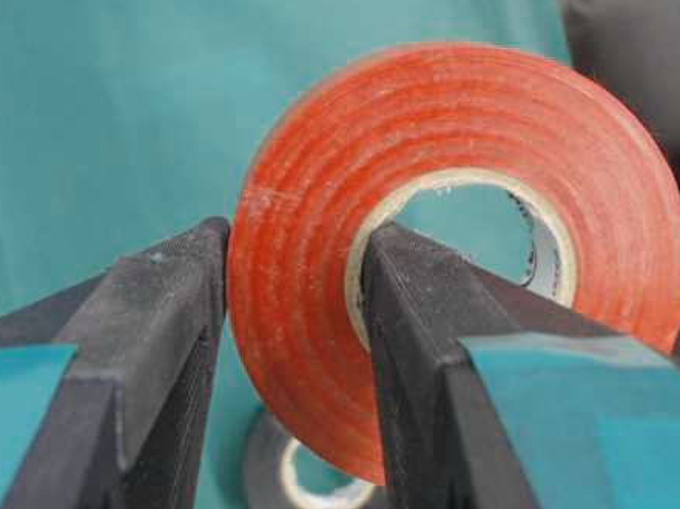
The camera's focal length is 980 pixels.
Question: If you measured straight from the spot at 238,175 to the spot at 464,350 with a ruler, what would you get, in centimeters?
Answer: roughly 30 centimeters

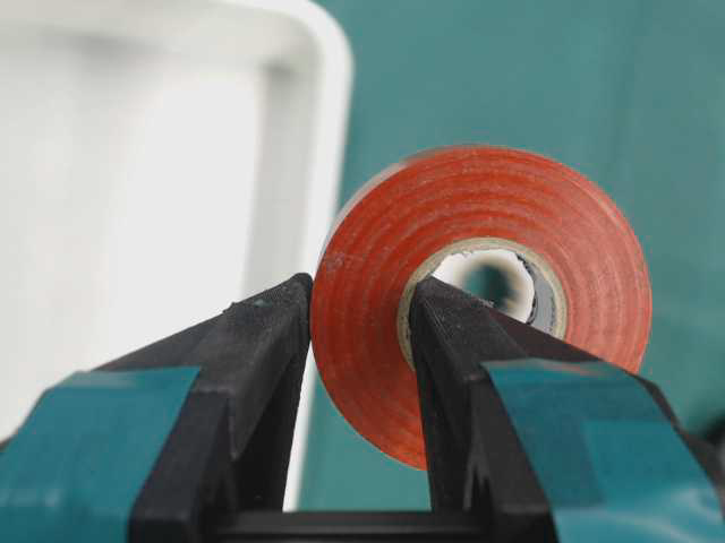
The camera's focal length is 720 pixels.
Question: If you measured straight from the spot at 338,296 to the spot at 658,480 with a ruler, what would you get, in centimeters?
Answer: roughly 8 centimeters

